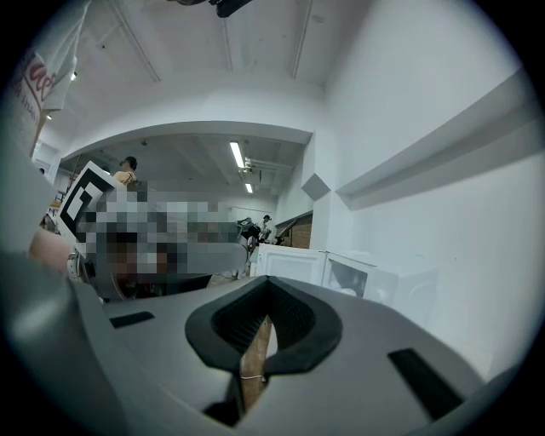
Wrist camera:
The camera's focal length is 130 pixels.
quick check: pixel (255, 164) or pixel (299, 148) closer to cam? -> Pixel (299, 148)
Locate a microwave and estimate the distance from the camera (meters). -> (375, 277), 0.3m
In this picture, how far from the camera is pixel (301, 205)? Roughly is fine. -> About 2.4m
